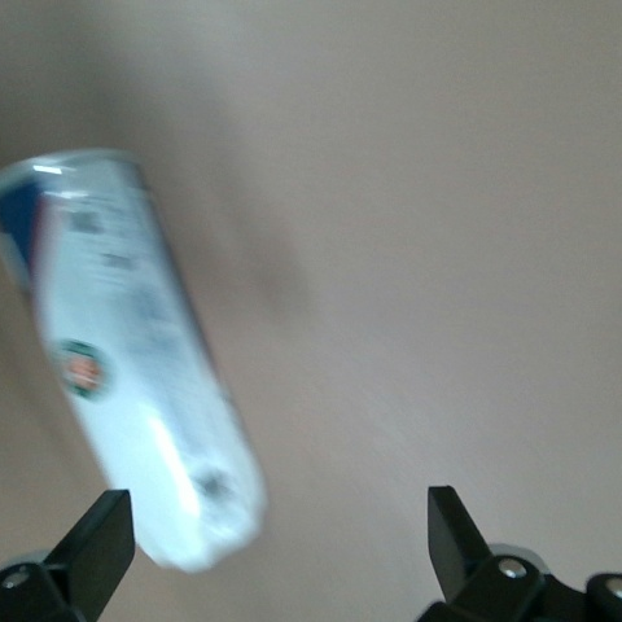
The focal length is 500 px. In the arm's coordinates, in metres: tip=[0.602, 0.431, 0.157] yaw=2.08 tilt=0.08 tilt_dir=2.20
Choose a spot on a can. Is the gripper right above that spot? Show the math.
Can: at (82, 245)
Spot straight below the gripper: (274, 384)
Offset right in the image: about -0.087 m
Offset up in the image: about 0.084 m
Image right, in the arm's axes = (cos(yaw), sin(yaw)) = (cos(2.08), sin(2.08)) = (-0.487, 0.873)
Image up, in the arm's axes = (-sin(yaw), cos(yaw)) = (-0.873, -0.487)
Move = offset right * image right + offset up * image up = -0.087 * (-0.487, 0.873) + 0.084 * (-0.873, -0.487) = (-0.031, -0.117) m
New position = tip + move = (0.602, 0.431) + (-0.031, -0.117) = (0.571, 0.314) m
Length of the move = sqrt((-0.031)^2 + (-0.117)^2) = 0.121 m
Lined up (within 0.02 m)? 0.121 >= 0.02, so no
